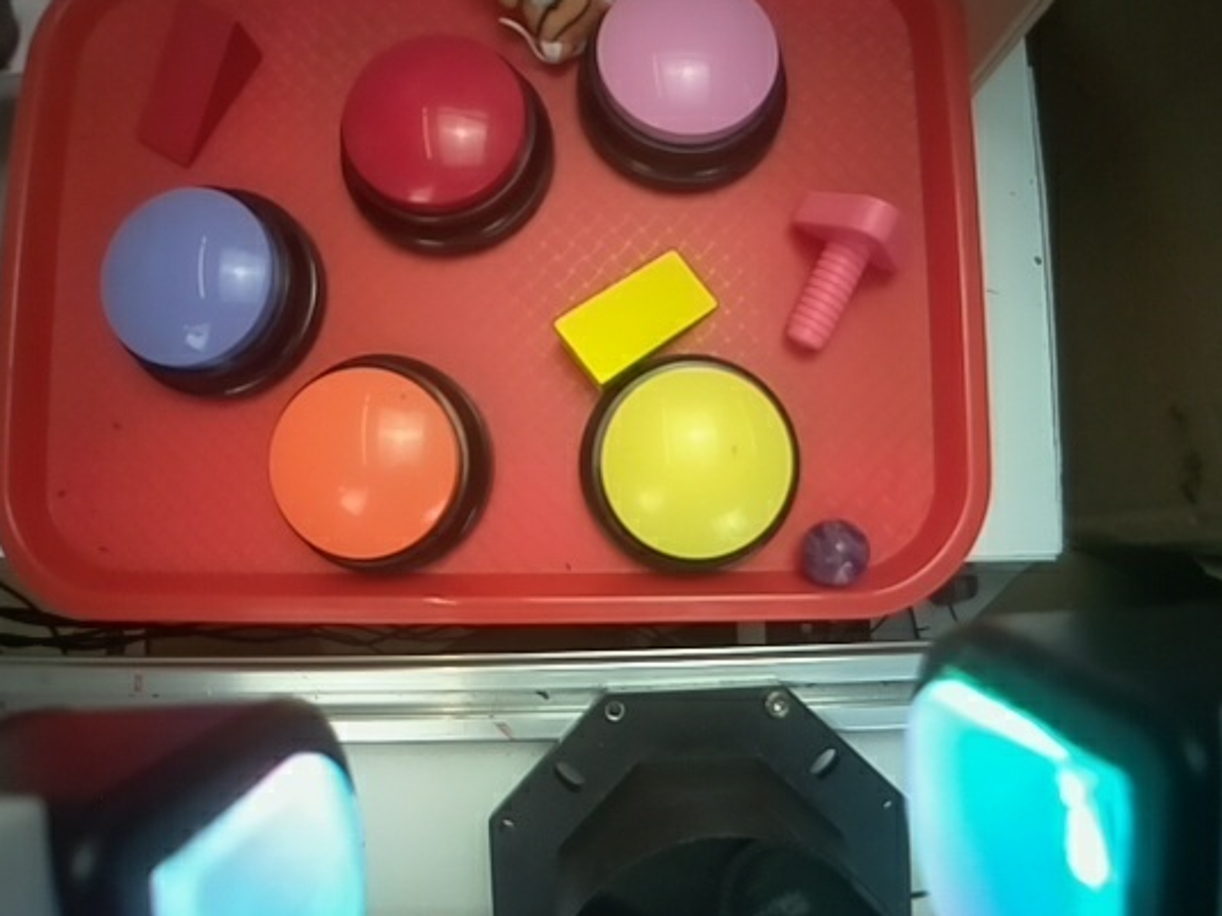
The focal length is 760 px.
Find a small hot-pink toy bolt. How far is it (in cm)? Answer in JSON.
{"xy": [832, 263], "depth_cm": 29.5}
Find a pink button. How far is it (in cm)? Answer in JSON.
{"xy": [684, 67], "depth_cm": 28.9}
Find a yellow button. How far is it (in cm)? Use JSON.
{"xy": [693, 460], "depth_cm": 27.9}
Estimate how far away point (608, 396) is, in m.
0.299
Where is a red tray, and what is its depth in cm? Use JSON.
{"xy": [83, 531], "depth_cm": 30.0}
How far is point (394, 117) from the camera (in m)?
0.283
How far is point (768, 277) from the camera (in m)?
0.318
